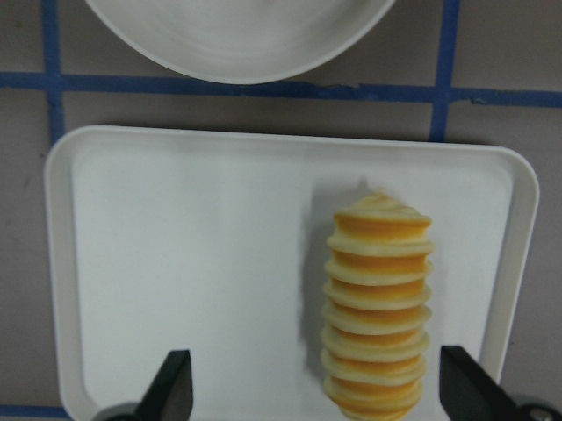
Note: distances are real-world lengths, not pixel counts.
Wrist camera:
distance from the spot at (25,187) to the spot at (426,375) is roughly 301 millimetres
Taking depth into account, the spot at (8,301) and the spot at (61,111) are 140 millimetres apart.
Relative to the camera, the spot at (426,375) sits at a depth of 290 millimetres.
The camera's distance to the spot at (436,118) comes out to 254 millimetres.
